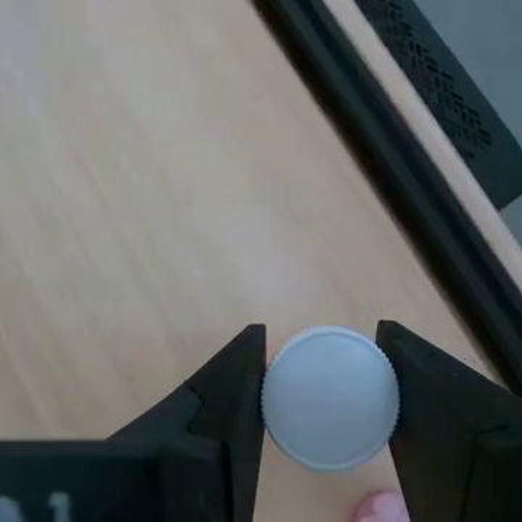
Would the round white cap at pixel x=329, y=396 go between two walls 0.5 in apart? No.
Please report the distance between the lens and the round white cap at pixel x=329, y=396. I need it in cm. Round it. 9
